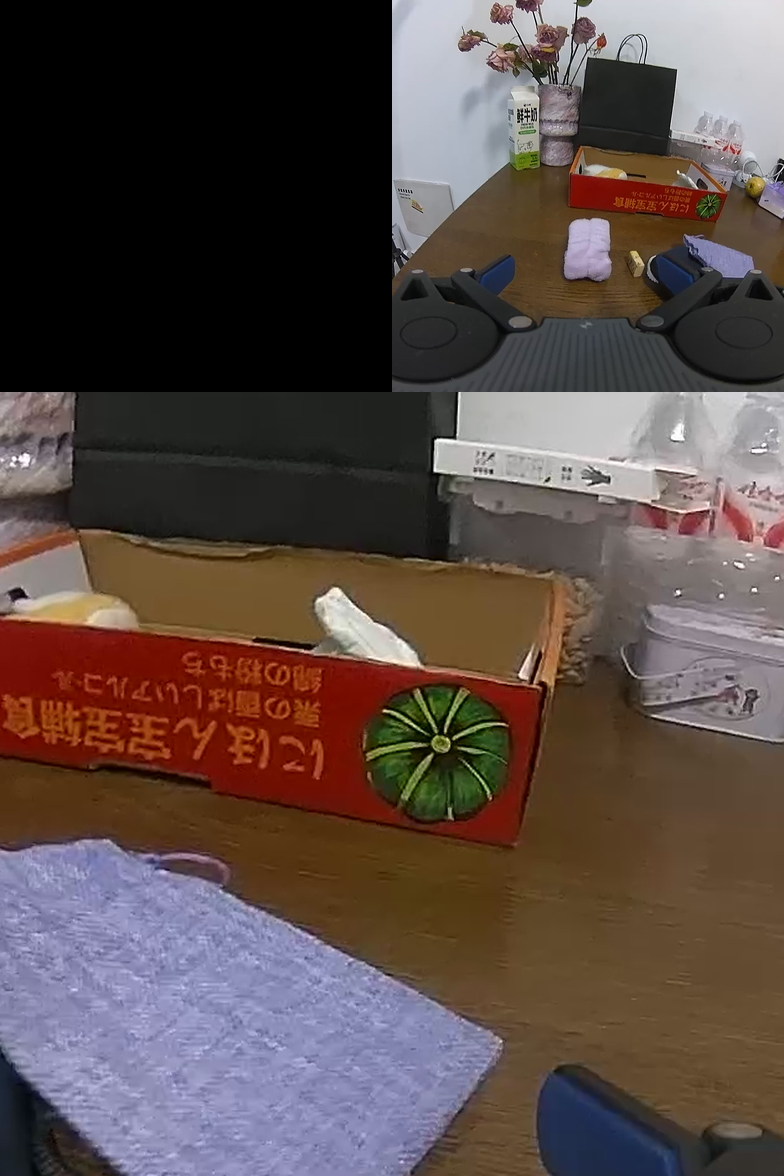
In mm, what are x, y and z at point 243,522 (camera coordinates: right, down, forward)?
(-94, -173, 588)

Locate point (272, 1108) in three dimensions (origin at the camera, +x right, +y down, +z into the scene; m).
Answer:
(-0.027, 0.076, 0.207)

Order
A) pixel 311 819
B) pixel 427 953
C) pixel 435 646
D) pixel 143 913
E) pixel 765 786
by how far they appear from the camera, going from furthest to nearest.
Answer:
1. pixel 435 646
2. pixel 765 786
3. pixel 311 819
4. pixel 427 953
5. pixel 143 913

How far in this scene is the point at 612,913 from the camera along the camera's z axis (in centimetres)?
34.3

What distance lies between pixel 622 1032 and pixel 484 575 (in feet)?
1.14

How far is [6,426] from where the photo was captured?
58.0cm

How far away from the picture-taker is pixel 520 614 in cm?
56.3

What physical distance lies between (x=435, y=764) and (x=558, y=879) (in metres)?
0.07

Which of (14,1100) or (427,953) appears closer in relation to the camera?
(14,1100)

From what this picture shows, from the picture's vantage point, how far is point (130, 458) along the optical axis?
588 millimetres

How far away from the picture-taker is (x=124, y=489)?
598mm

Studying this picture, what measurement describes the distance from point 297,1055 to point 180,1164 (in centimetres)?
4.6

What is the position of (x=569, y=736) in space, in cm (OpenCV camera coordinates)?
(9.9, -2.7, 50.9)

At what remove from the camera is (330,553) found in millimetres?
570

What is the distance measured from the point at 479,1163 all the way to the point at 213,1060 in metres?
0.07

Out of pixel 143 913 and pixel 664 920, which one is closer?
pixel 143 913

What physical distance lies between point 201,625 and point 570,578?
0.25 meters

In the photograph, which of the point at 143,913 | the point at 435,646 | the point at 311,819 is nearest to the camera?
the point at 143,913

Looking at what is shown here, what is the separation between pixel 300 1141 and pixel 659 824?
0.27 metres

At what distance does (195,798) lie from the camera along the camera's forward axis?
1.289 ft

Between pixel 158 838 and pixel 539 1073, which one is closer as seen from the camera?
pixel 539 1073

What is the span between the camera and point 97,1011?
21.4 centimetres

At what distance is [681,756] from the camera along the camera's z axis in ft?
1.65
